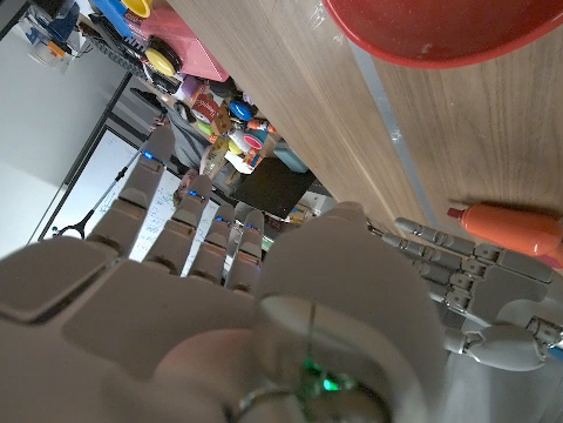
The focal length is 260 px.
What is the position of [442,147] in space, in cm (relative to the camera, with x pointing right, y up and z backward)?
(22.2, 8.2, -40.2)

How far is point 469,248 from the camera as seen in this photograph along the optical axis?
0.349 meters

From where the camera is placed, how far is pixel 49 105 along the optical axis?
1.504 metres

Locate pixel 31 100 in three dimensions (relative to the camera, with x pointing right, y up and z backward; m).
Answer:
(-1.562, 0.641, -1.440)

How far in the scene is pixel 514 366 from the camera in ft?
1.004

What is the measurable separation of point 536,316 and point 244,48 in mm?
478

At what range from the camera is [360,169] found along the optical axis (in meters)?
0.579

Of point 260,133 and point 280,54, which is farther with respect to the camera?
point 260,133

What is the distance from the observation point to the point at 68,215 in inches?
59.77

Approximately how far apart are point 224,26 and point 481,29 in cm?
31.1

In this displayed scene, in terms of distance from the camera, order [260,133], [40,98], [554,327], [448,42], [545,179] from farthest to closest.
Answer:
[40,98]
[260,133]
[545,179]
[554,327]
[448,42]

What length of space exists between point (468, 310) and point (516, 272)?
0.063 meters

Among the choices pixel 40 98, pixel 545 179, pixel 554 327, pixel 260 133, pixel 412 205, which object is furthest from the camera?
pixel 40 98

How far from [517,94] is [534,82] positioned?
0.017 meters

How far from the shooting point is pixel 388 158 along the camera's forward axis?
490 mm

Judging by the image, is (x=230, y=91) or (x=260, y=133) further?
(x=260, y=133)

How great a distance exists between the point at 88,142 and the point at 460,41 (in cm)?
187.8

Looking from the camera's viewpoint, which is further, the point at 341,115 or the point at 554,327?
the point at 341,115

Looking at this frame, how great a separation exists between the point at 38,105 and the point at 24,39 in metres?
0.333

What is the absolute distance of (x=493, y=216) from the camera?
454mm

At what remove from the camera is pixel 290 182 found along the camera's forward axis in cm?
89.1

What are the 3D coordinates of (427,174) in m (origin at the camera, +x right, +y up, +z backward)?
(0.241, 0.057, -0.477)

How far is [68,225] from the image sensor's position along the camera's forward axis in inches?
60.25
